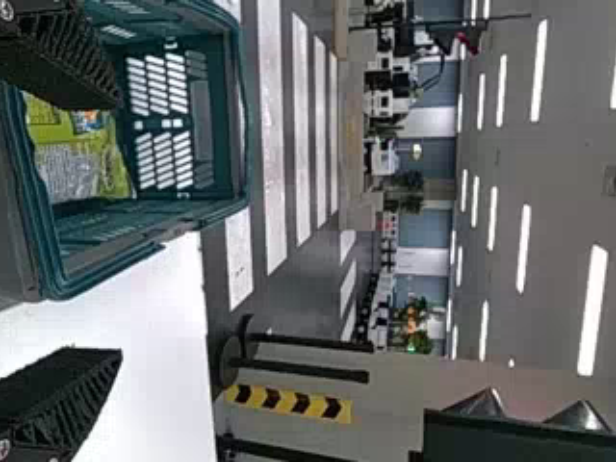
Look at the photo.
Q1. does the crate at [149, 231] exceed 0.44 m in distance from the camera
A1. No.

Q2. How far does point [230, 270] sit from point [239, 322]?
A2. Approximately 0.43 m.

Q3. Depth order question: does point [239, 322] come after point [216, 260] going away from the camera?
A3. Yes.

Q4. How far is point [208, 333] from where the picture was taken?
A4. Approximately 2.41 m.

